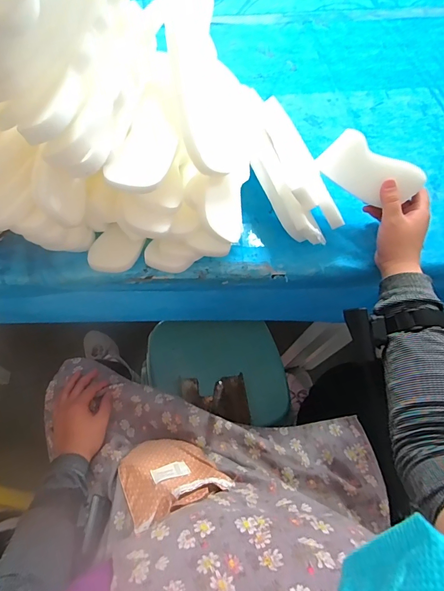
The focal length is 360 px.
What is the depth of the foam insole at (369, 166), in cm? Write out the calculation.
Edge pixels: (327, 147), (412, 198)
Physical size ≈ 13.9 cm
Size in pixels = √((412 - 327)² + (198 - 147)²) = 99 px
Distance = focal length · physical size / size in pixels = 360 · 13.9 / 99 = 50.5 cm
